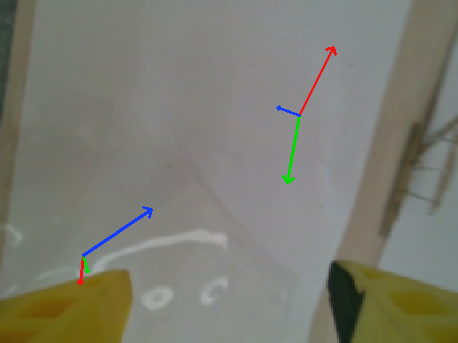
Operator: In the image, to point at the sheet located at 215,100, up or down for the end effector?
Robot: up
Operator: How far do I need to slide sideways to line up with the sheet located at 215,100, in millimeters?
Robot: 8 millimetres left
